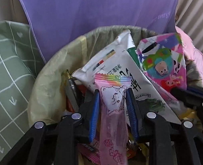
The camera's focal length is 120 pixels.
### which of the spot at (160,117) and the spot at (131,54) does the camera see from farther away
1) the spot at (160,117)
2) the spot at (131,54)
2

### Can you tell me whether the spot at (90,15) or the white-and-green packet at (113,68) is closer to the camera?
1) the spot at (90,15)
2) the white-and-green packet at (113,68)
2

### Estimate the distance between the camera and the bin at (49,74).
1) 0.12 m
2) 0.24 m
3) 0.06 m
1

### distance camera the spot at (43,46)
1) 0.17 m
2) 0.26 m
1

### How do the spot at (201,56) and the spot at (64,80) compare, which is closer to the camera?
1) the spot at (64,80)
2) the spot at (201,56)
1

